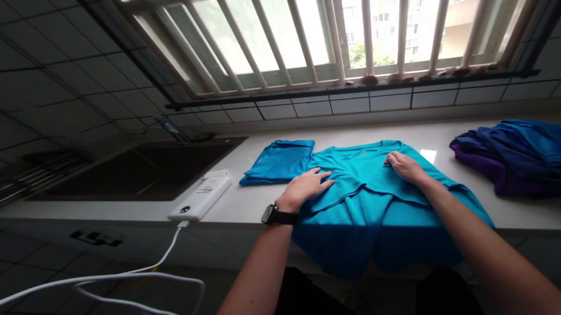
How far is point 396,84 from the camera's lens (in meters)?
0.519

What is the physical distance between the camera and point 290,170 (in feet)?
1.760

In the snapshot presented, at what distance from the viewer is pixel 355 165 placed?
47.3cm

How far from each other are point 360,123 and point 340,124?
8.8cm

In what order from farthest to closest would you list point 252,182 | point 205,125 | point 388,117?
point 205,125
point 388,117
point 252,182

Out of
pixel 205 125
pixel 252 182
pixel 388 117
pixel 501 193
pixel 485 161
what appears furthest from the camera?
pixel 205 125

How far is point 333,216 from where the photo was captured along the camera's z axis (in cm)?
36.5

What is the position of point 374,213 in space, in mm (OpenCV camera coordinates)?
(175, 143, 327)

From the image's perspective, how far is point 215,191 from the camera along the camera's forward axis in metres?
0.546

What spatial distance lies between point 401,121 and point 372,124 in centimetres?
12.2

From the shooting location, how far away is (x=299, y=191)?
36.7 centimetres

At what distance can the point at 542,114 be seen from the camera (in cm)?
40.5

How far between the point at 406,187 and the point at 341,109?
476 mm

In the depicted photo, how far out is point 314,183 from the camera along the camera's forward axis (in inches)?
15.40

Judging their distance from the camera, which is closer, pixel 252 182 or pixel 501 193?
pixel 501 193

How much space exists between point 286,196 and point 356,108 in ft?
1.719

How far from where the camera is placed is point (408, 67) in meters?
0.486

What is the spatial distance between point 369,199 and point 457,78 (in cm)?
58.4

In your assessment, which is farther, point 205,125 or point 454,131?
point 205,125

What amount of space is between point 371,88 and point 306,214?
1.842 feet

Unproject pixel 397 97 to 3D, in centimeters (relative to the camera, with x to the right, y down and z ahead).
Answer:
(40.2, -28.3, 55.6)

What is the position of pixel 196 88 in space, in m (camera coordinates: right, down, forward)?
(-0.302, -0.358, 0.840)

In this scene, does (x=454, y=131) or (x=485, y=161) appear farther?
(x=454, y=131)
